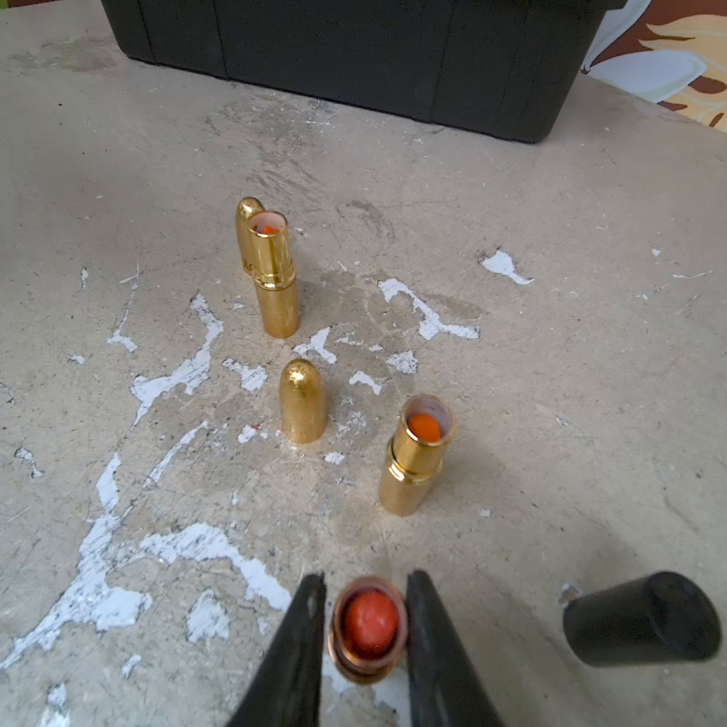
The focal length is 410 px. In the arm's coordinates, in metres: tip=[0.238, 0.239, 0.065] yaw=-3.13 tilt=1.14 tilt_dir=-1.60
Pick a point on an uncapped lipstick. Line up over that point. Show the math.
Uncapped lipstick: pixel (368, 623)
Spot straight below the gripper: (364, 595)
Offset right in the picture ≈ 0.000 m
Offset up in the picture ≈ -0.006 m
Picture right, in the arm's axes = (cos(yaw), sin(yaw)) = (cos(-3.13), sin(-3.13)) = (-1.000, -0.012)
Picture up, in the arm's axes = (-sin(yaw), cos(yaw)) = (0.012, -1.000)
Move = offset right · picture right + offset up · picture up = 0.000 · (-1.000, -0.012) + (-0.006) · (0.012, -1.000) = (0.000, 0.006) m
New position = tip + move = (0.238, 0.239) + (0.000, 0.006) = (0.238, 0.245) m
Length of the move = √(0.000² + 0.006²) = 0.006 m
Lined up before moving (within 0.02 m)? 0.006 < 0.02, so yes
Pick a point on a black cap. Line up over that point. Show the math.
Black cap: pixel (641, 621)
Spot straight below the gripper: (364, 595)
Offset right in the picture ≈ 0.078 m
Offset up in the picture ≈ -0.001 m
Picture right, in the arm's axes = (cos(yaw), sin(yaw)) = (cos(-3.13), sin(-3.13)) = (-1.000, -0.012)
Picture up, in the arm's axes = (-sin(yaw), cos(yaw)) = (0.012, -1.000)
Move = offset right · picture right + offset up · picture up = 0.078 · (-1.000, -0.012) + (-0.001) · (0.012, -1.000) = (-0.078, 0.000) m
New position = tip + move = (0.238, 0.239) + (-0.078, 0.000) = (0.160, 0.239) m
Length of the move = √((-0.078)² + 0.000²) = 0.078 m
Lined up before moving (within 0.02 m)? 0.078 ≥ 0.02, so no
